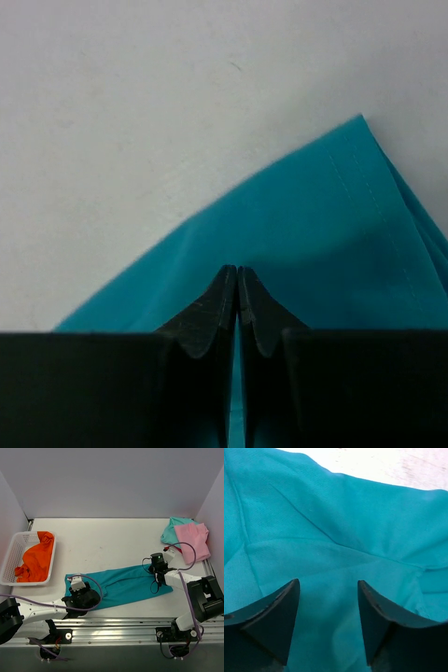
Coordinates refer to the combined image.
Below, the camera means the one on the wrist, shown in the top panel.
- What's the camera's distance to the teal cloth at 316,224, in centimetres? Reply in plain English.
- The depth at the teal cloth at 316,224 is 15.5cm.
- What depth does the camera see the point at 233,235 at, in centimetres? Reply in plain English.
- The depth at the point at 233,235 is 16.8cm.
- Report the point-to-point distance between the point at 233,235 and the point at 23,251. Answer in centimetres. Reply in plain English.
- The actual distance between the point at 233,235 and the point at 23,251 is close to 12.8cm.
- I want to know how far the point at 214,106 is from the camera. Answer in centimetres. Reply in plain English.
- The point at 214,106 appears at a camera distance of 17.5cm.
